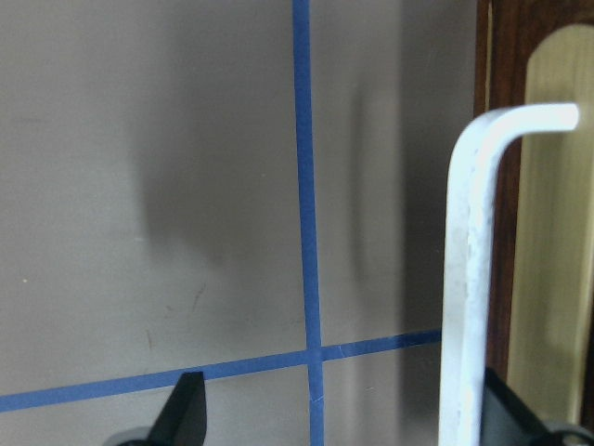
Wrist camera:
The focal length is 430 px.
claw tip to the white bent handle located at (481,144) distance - 9.7 cm
